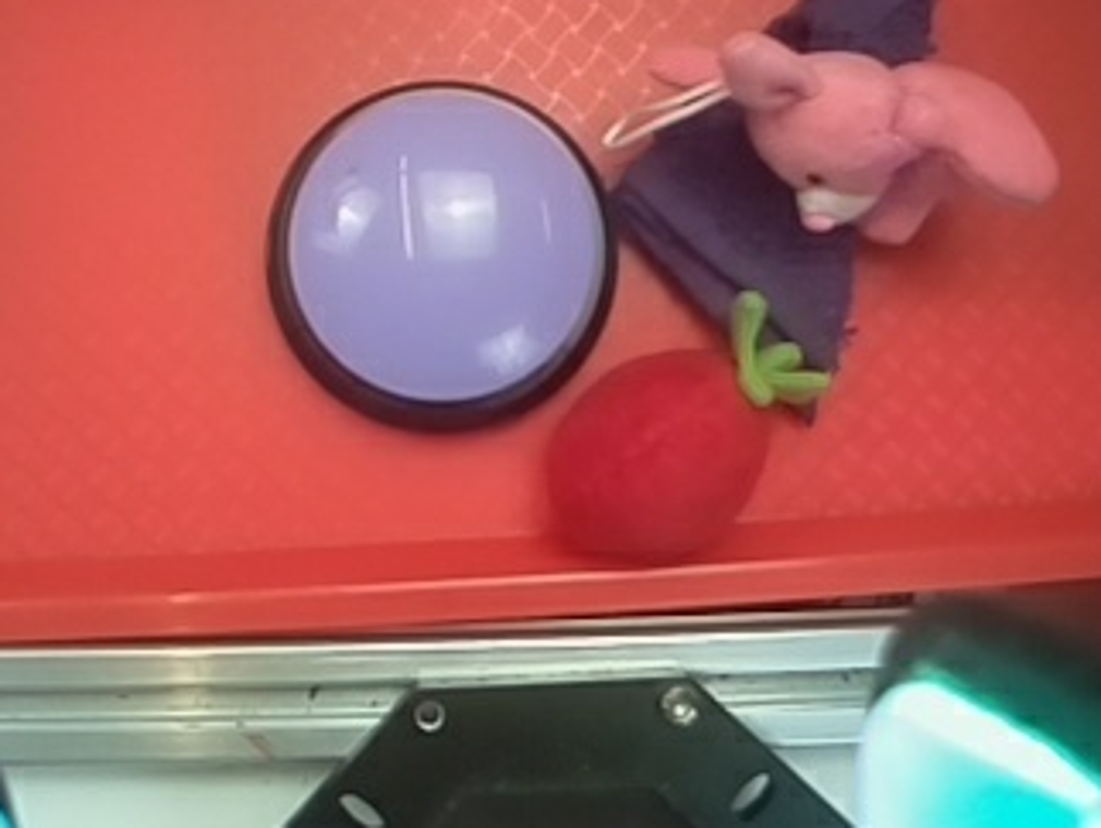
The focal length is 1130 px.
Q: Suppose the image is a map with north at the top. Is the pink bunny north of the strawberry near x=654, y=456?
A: yes
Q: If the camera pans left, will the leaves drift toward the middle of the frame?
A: no
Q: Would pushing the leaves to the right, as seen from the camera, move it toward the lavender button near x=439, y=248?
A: no
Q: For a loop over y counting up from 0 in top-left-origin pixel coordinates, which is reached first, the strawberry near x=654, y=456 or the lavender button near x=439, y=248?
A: the lavender button
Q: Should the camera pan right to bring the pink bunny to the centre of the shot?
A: yes
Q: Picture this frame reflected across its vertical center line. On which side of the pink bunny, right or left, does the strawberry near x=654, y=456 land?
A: right
